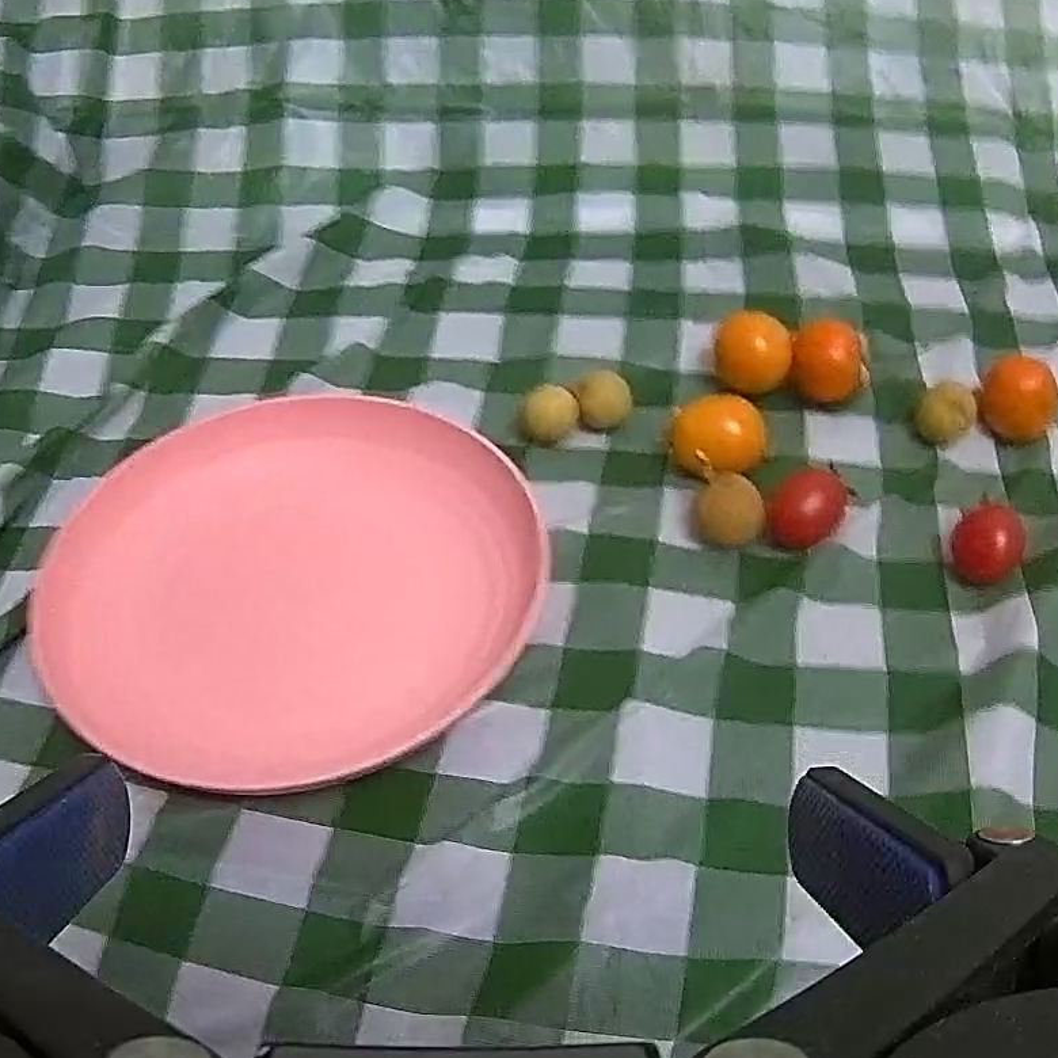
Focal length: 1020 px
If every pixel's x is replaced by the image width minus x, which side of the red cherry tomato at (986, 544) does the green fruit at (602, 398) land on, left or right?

right

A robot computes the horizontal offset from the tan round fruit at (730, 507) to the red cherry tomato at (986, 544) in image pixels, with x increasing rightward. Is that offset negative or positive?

positive

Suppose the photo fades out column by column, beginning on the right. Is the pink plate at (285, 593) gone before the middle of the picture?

no

